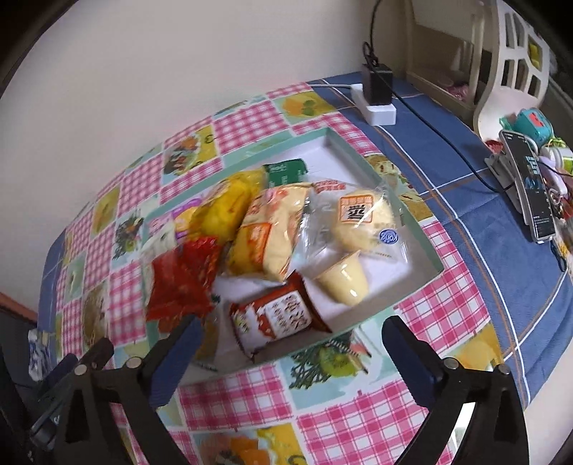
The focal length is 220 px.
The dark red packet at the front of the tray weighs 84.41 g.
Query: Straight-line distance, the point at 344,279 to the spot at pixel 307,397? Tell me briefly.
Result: It's about 10.8 cm.
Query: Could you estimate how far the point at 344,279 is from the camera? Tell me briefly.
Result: It's roughly 16.7 cm from the lens.
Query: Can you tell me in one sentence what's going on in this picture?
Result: Two black gripper fingers reach in from the bottom towards a pale tray of packaged snacks on a colourful patchwork cloth.
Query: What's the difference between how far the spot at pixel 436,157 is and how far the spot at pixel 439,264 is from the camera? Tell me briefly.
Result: The gap is 7.9 cm.
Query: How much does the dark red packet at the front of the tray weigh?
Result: 84.41 g
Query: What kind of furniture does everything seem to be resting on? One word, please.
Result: Table
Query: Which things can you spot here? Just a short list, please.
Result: Tray, wrapped snacks, patterned cloth, phone, black adapter, white chair
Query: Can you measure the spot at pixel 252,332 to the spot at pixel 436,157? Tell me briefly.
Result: Best guess: 31.4 cm.
